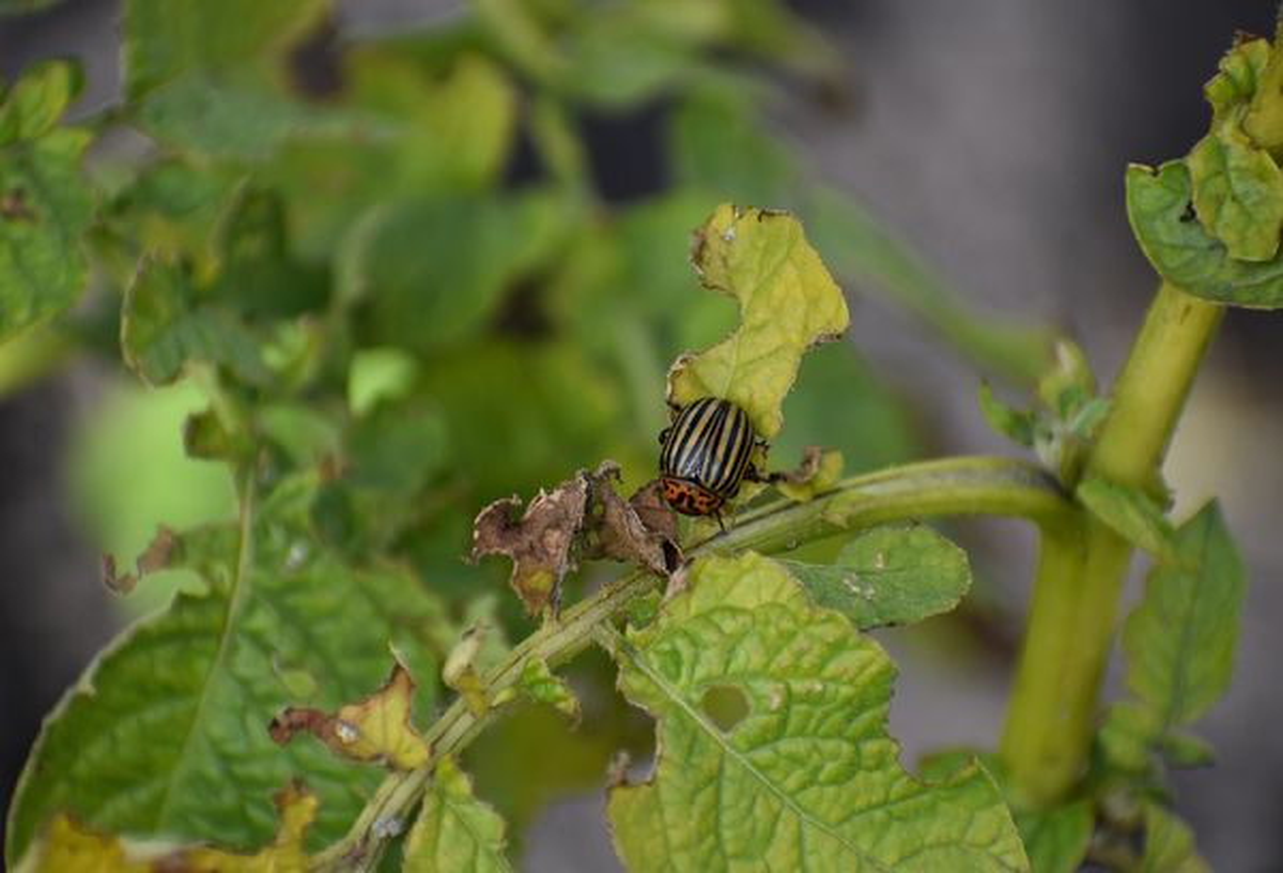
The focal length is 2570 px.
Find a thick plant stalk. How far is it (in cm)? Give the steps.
Location: (1095, 557)
Endpoints: (1018, 801), (1181, 292)
Size in the image = sqrt((1181 - 1018)^2 + (801 - 292)^2) = 534 px
Real size ≈ 4.7 cm
Depth = focal length * real size / size in the image = 2570 * 4.7 / 534 = 22.6 cm
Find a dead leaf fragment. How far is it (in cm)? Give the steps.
Location: (576, 533)
Endpoints: (473, 548), (674, 518)
Size in the image = sqrt((674 - 473)^2 + (548 - 518)^2) = 203 px
Real size ≈ 1.7 cm
Depth = focal length * real size / size in the image = 2570 * 1.7 / 203 = 21.5 cm
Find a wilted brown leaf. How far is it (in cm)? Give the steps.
Location: (364, 726)
Endpoints: (268, 728), (413, 726)
Size in the image = sqrt((413 - 268)^2 + (728 - 726)^2) = 145 px
Real size ≈ 1.2 cm
Depth = focal length * real size / size in the image = 2570 * 1.2 / 145 = 21.3 cm
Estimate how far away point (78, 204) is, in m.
0.246
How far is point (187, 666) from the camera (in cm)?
24.0
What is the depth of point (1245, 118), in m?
0.206
